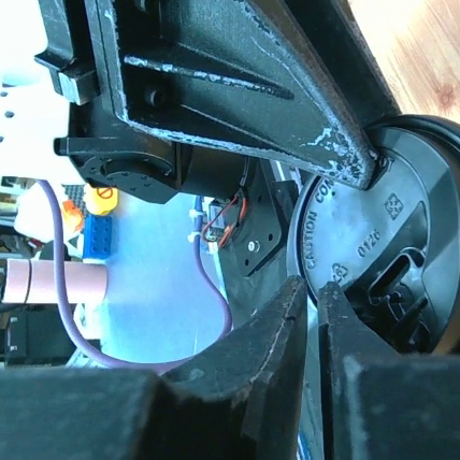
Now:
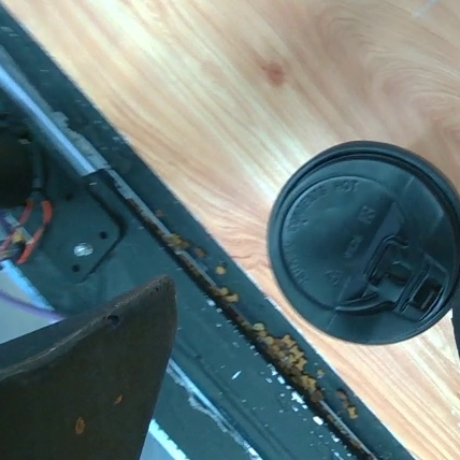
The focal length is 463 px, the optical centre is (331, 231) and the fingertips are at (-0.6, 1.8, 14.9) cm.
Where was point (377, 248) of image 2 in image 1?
[392, 257]
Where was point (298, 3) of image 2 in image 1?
out of view
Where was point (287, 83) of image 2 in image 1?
[455, 106]
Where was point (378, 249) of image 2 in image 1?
[392, 259]
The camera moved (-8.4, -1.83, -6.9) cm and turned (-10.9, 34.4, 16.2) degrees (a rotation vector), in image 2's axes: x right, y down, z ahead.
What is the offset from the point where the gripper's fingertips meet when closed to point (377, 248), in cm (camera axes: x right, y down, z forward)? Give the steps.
Match in image 1: (392, 257)
Lens distortion: small
Corrected for the turn = (392, 257) rotated by (10.9, -34.4, -16.2) degrees = (90, 188)
Shift in x = 90 - 377 = -287 px
Pixels from centre = 90 - 331 = -241 px
Depth = (focal length × move right - pixels from centre × move ahead) / shift = (463 × (-8.4) - (-241) × (-6.9)) / (-287) = (-3889.2 - 1662.9) / (-287) = -5552.1 / (-287) = 19.3 cm
Right of the camera = (x - centre x) × depth / focal length = (377 - 331) × 19.3 / 463 = 1.9 cm
Down from the camera = (y - centre y) × depth / focal length = (248 - 231) × 19.3 / 463 = 0.7 cm
Offset = (right, down, depth) - fingertips = (1.9, 0.7, 19.3) - (-0.6, 1.8, 14.9) = (2.5, -1.1, 4.4) cm
Between the fingers? no
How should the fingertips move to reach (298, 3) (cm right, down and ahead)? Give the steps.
Match in image 1: out of view, so can't triangulate
Depth ≈ 29.4 cm
Right of the camera = (x - centre x) × depth / focal length = (298 - 331) × 29.4 / 463 = -2.1 cm
Down from the camera = (y - centre y) × depth / focal length = (3 - 231) × 29.4 / 463 = -14.5 cm
Offset = (right, down, depth) - fingertips = (-2.1, -14.5, 29.4) - (-0.6, 1.8, 14.9) = (-1.5, -16.3, 14.5) cm
Between the fingers? no
